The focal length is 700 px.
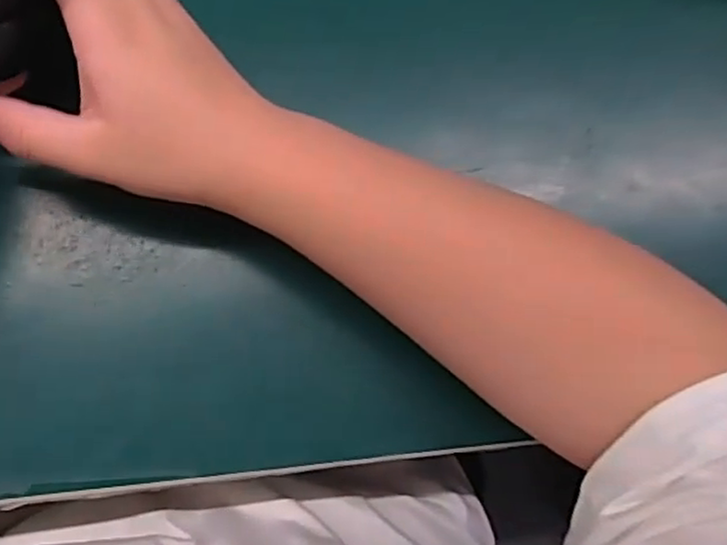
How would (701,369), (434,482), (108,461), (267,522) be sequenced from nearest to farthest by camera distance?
(701,369), (108,461), (267,522), (434,482)

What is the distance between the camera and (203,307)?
12.28 inches

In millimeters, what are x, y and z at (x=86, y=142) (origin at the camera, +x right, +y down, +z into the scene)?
(-104, -49, 247)

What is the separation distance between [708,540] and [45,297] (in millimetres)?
268

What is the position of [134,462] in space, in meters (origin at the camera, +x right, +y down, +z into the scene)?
(-0.103, 0.085, 0.300)

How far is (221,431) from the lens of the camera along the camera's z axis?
306mm

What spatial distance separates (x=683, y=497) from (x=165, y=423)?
0.654 ft

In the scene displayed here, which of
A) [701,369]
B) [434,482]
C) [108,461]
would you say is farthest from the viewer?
[434,482]

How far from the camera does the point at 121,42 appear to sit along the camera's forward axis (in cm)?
23.9

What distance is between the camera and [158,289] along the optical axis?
311 mm

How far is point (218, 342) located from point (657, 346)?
17.4 cm

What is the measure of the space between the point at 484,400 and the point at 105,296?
0.173m

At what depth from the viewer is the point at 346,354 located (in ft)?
1.018

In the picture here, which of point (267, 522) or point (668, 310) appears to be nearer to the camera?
point (668, 310)

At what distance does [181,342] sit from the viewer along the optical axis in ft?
1.017

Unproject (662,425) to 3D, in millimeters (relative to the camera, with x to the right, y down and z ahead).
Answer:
(101, 54, 267)

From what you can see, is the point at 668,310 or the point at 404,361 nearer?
the point at 668,310

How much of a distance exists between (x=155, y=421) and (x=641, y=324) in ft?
0.663

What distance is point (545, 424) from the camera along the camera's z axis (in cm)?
30.4

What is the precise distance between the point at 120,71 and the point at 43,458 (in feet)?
0.567

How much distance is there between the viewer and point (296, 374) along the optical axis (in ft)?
1.010

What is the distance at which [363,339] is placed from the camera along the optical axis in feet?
1.017

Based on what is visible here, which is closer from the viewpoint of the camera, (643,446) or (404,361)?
(643,446)
